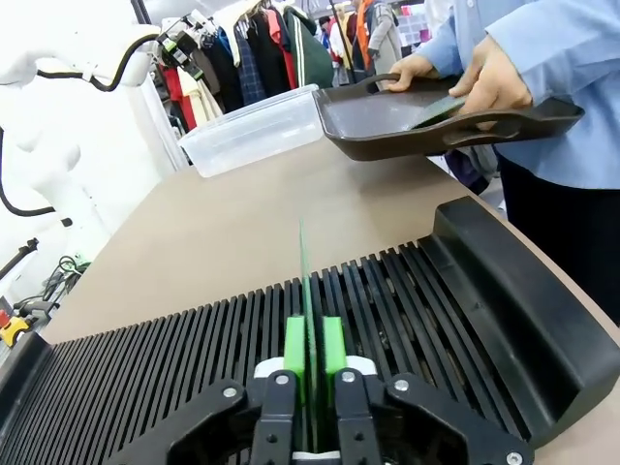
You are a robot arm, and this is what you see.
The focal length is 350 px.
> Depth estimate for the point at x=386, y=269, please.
10.0 inches
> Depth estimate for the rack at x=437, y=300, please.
8.2 inches
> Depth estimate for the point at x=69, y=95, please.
61.5 inches
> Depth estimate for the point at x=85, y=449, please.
6.7 inches
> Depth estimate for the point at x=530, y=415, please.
4.8 inches
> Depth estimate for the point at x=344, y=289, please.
10.0 inches
